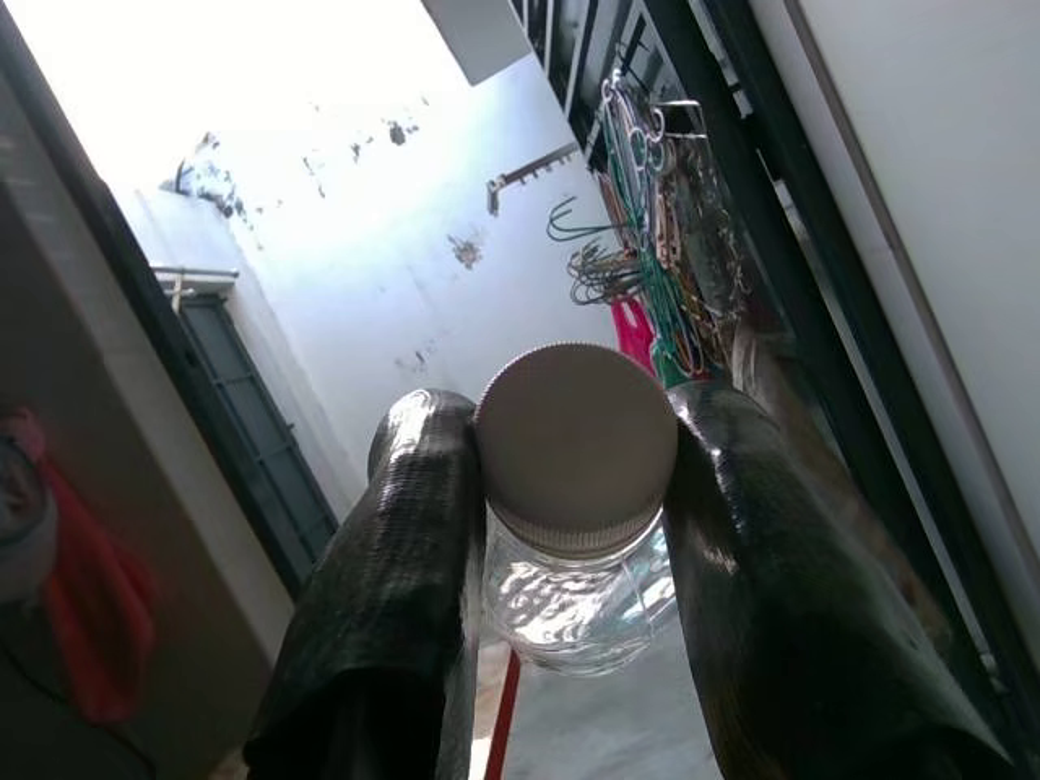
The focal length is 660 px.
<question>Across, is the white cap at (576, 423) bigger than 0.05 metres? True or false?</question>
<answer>false</answer>
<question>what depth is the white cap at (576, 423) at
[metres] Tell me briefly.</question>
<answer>Roughly 0.088 metres from the viewpoint.</answer>
